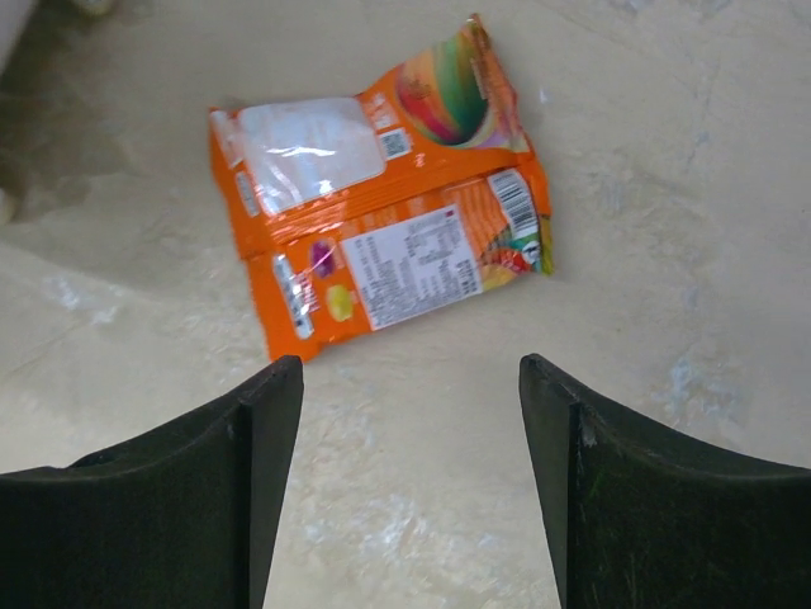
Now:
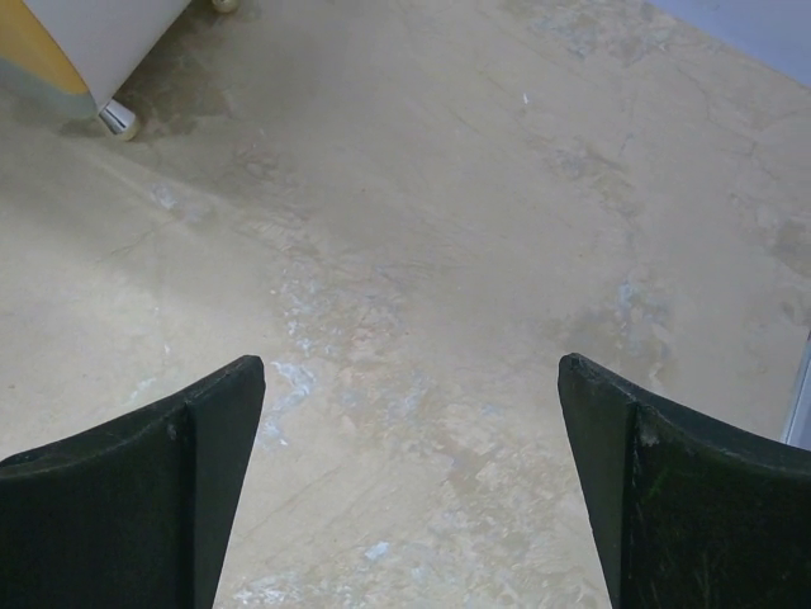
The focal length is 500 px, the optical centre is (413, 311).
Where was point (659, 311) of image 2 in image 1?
[729, 400]
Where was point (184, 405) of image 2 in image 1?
on the gripper
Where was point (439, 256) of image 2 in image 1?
[420, 347]
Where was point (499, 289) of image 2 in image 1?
[503, 386]
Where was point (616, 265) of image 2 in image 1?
[670, 340]
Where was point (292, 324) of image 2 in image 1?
hidden
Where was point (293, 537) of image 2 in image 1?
out of view
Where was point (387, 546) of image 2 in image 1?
out of view
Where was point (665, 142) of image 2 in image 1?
[760, 142]
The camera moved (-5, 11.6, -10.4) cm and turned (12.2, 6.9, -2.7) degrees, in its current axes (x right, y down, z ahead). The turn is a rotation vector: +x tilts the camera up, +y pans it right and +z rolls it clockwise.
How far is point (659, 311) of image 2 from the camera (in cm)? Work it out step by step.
In image 1: (729, 400)
Lens distortion: small
Corrected for the turn = (729, 400) rotated by (-12.2, -6.9, 2.7) degrees = (660, 520)
Disparity in y = 520 - 311 = 209 px
Pixels from centre = 520 - 311 = 209 px
Depth = (focal length × move down - pixels from centre × move ahead) / disparity = (500 × 11.6 - 209 × (-10.4)) / 209 = (5800 - (-2173.6)) / 209 = 7973.6 / 209 = 38.2 cm
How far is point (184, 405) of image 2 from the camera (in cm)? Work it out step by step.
In image 1: it moves with the camera, so can't triangulate
Estimated depth ≈ 10.2 cm
